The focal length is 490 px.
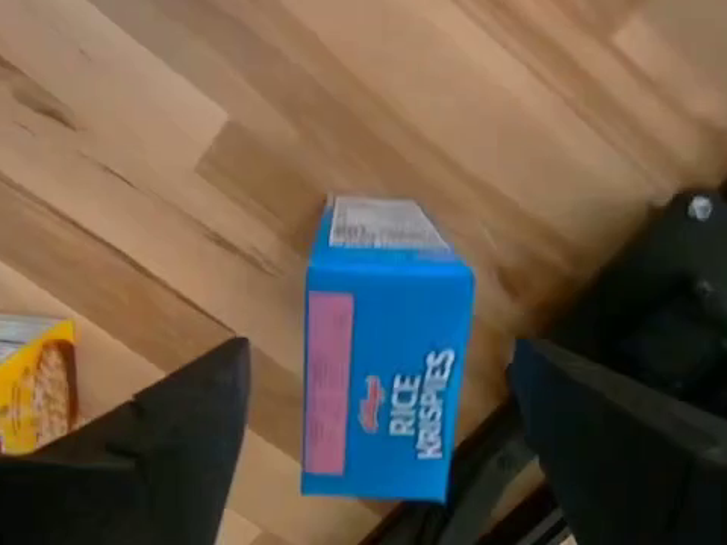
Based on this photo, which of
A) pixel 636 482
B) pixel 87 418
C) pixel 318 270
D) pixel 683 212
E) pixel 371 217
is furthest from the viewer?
pixel 87 418

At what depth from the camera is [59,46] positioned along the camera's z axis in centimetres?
21.8

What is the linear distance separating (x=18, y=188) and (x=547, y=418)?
0.852 ft

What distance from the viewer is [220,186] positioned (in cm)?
23.8

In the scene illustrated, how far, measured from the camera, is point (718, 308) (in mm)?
212

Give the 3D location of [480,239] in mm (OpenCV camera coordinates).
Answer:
(58, -16, 247)

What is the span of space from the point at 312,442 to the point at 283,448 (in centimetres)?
14.3

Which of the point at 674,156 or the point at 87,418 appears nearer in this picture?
the point at 674,156

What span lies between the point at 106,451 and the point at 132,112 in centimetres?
21.0

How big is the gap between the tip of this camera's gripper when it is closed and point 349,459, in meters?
0.059

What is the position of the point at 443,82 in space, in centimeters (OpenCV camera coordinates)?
(3.6, -8.7, 22.6)

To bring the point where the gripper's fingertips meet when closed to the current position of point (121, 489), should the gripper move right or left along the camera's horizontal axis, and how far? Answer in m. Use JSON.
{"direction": "left", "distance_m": 0.033}

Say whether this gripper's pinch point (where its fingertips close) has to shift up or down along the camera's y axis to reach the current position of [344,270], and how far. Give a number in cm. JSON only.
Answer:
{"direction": "up", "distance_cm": 1.9}

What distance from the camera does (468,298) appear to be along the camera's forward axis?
0.139 meters

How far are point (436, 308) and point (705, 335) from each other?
0.121 meters

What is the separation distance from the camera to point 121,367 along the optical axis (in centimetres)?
26.5

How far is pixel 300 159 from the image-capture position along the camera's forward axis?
23.5 centimetres

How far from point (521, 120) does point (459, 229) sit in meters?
0.058

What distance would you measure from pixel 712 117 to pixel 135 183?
0.274 m

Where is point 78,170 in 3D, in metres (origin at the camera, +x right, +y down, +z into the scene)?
(-0.140, -0.050, 0.234)

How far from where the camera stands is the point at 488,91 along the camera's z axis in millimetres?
227

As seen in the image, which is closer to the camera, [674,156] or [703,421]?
[703,421]

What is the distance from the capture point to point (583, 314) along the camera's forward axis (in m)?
0.240

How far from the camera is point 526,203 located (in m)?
0.242

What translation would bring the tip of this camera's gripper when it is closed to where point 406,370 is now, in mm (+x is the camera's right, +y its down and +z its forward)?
(7, 10, 35)

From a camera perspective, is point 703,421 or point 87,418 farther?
point 87,418

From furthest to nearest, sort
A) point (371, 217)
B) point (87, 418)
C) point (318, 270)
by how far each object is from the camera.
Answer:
point (87, 418) > point (371, 217) > point (318, 270)
